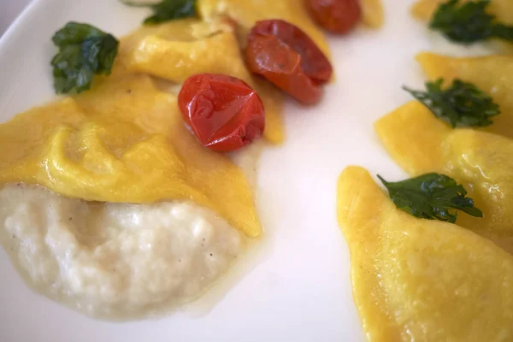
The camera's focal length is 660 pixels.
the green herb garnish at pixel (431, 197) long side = 3.1 centimeters
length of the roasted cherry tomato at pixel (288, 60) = 2.9 centimeters
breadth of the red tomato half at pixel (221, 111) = 2.1 centimeters
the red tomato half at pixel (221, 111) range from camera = 19.0 centimeters
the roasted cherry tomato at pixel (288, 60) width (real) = 1.9 centimeters
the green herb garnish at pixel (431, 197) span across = 1.3 centimeters
